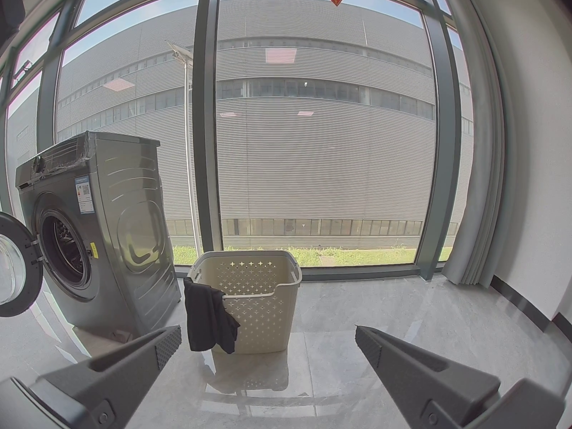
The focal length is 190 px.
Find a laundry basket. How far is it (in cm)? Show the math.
Pixel: (259, 281)
Edges: (244, 250), (246, 353)
Size in pixels = sqrt((246 - 244)^2 + (353 - 250)^2) = 103 px
Actual size: about 41.8 cm
Depth = focal length * actual size / size in pixels = 190 * 41.8 / 103 = 77.1 cm
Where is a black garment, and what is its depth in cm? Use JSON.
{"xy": [211, 325], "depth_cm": 55.7}
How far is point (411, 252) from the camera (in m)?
1.154
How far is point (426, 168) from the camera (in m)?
0.928
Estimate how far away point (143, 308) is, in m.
0.632
